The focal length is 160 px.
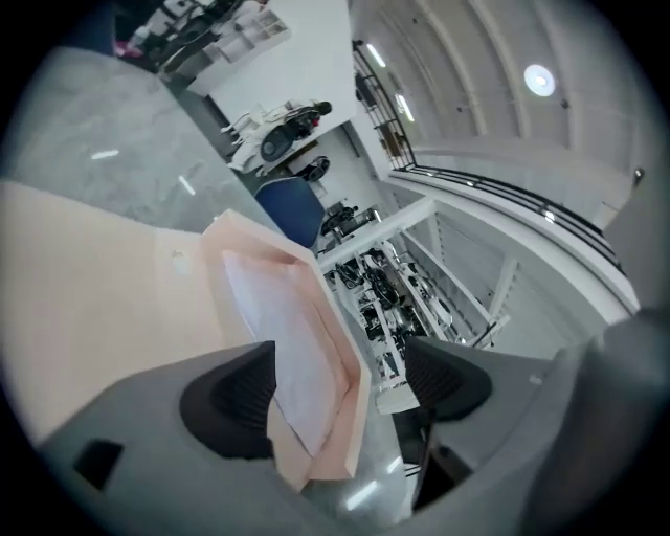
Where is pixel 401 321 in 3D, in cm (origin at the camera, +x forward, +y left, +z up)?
(155.1, -65.9, -59.9)

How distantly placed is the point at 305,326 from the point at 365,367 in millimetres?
158

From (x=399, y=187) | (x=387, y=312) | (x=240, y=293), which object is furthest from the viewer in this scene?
(x=399, y=187)

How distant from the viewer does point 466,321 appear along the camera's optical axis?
1.489 m

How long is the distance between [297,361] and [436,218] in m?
3.775

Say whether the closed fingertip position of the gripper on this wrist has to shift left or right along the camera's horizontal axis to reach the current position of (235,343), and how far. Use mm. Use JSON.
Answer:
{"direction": "left", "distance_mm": 117}

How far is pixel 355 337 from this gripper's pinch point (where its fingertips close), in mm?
453

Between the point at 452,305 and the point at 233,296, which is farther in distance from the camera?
the point at 452,305

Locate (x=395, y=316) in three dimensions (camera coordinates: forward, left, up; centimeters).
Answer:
(157.2, -59.3, -54.4)

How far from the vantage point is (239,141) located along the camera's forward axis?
198.2cm

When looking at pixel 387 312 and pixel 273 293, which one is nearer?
pixel 273 293

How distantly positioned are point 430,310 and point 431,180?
2572 millimetres

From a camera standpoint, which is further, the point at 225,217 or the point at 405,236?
the point at 405,236

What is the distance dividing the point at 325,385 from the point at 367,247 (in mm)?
2486

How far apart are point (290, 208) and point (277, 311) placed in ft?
2.437

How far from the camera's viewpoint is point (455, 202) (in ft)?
6.451

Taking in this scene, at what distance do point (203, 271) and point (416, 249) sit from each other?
243.4 cm

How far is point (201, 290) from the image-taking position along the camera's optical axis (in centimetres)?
13.3

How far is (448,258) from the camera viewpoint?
3.408 metres

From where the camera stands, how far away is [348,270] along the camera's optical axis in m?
2.520

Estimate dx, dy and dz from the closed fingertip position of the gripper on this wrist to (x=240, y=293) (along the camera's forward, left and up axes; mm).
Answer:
(71, 133, 17)

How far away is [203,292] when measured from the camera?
13.4 cm

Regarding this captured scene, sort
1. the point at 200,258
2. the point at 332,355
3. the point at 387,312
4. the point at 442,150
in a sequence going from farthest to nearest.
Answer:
the point at 442,150, the point at 387,312, the point at 332,355, the point at 200,258

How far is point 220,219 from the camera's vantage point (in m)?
0.153

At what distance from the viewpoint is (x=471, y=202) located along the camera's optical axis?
1.777 meters

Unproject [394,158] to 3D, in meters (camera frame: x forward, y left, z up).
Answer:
(4.185, -1.698, 3.286)

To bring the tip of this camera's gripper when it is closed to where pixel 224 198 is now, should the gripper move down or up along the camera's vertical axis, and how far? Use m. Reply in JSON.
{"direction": "up", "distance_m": 0.179}
